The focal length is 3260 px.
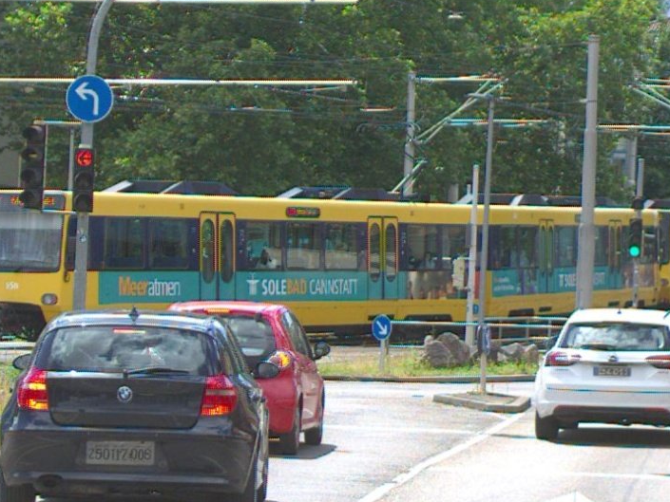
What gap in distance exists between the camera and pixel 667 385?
3531cm

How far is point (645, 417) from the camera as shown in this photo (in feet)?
119

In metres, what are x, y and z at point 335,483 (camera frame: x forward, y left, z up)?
(26.79, -0.01, -1.90)

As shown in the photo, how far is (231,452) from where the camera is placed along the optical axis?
68.6 feet

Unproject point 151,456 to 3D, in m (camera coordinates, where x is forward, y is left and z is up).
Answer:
(20.84, 1.18, -1.31)

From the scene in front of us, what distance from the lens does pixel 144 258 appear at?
70.8 m

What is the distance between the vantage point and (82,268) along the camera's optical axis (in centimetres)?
6988

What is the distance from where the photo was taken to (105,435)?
20.8 metres

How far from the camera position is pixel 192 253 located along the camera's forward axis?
241 feet

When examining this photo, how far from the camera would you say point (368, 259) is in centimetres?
7952

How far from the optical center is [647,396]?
35.3 metres
